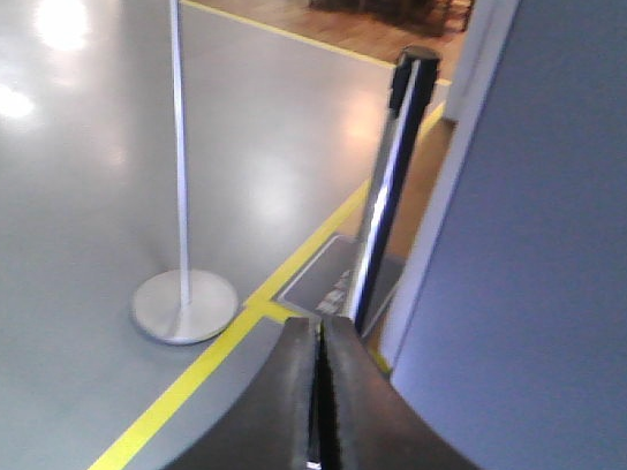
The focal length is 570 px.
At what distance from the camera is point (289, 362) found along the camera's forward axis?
3.79 inches

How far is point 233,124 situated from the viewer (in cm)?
258.9

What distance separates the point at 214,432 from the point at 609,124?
0.44 metres

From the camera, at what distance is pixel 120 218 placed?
6.137 ft

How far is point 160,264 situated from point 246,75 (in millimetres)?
1735

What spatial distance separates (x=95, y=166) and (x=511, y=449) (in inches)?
73.65

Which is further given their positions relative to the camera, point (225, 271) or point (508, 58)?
point (225, 271)

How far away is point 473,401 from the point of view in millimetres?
615

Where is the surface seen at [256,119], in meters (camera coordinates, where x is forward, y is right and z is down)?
(2.680, -0.268, -0.547)

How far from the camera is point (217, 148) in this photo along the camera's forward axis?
7.837 ft

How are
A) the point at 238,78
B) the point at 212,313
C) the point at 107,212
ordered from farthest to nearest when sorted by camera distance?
the point at 238,78 → the point at 107,212 → the point at 212,313

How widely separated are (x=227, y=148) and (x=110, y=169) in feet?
1.63

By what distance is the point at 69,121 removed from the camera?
2.40 metres

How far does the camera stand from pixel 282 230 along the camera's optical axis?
6.342ft

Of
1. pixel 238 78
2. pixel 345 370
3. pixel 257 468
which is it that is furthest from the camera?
pixel 238 78

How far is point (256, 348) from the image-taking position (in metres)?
1.48

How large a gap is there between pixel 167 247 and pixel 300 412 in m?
1.75

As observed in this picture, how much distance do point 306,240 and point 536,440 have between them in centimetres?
134.0

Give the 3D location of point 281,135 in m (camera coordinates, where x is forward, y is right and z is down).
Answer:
(2.557, -0.142, -0.449)

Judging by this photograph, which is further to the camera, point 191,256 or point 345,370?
point 191,256

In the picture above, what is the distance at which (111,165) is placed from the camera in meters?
2.14

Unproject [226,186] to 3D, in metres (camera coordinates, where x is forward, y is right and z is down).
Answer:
(2.142, -0.326, -0.184)

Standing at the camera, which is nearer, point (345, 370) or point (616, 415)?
point (345, 370)
